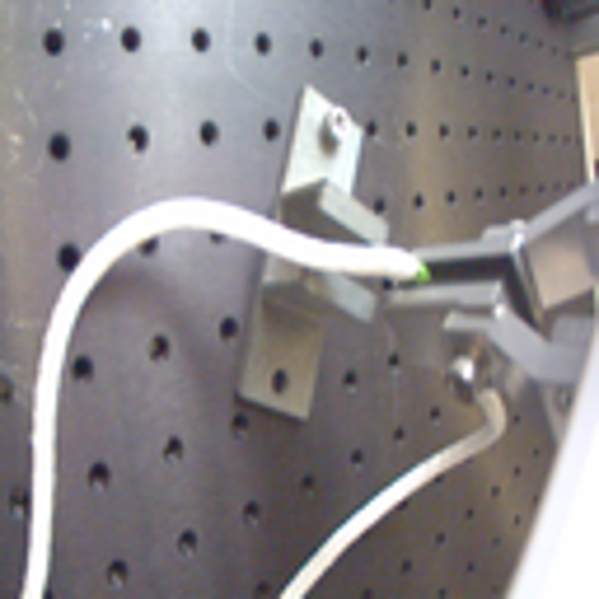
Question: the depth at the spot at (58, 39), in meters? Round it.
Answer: About 0.14m from the camera.

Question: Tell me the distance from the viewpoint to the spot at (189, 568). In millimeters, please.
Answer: It's roughly 153mm from the lens.

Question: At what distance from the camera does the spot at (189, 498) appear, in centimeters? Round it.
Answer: Approximately 15cm.

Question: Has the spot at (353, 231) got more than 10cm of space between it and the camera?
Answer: yes

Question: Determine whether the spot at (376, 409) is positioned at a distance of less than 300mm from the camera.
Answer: yes

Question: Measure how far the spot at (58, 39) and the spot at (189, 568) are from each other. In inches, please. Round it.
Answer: My estimate is 6in.

